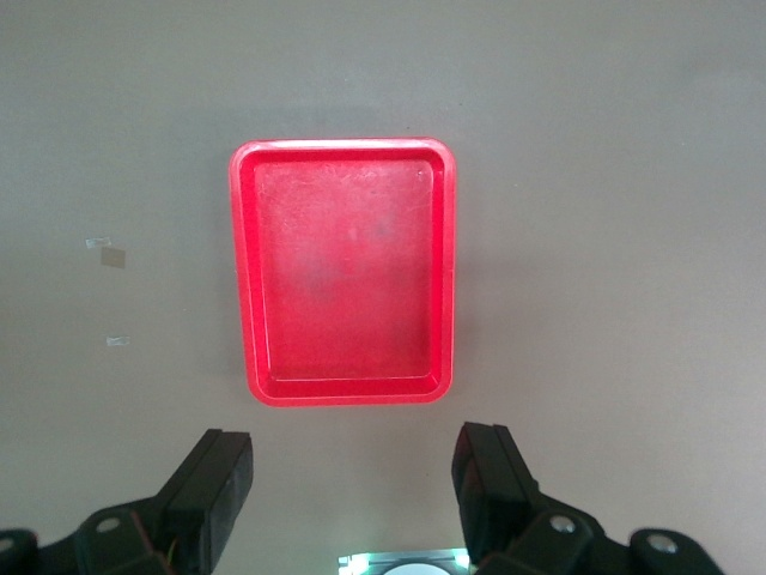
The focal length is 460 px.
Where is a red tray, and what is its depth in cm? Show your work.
Location: (344, 222)
Opposite edges: (342, 140), (346, 404)
Size in pixels = sqrt((346 - 342)^2 + (404 - 140)^2) = 264 px
True size: about 33.2 cm
Distance from the camera = focal length * true size / size in pixels = 460 * 33.2 / 264 = 57.8 cm
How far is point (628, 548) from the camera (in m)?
0.140
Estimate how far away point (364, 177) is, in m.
0.569
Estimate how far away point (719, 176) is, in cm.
57.8
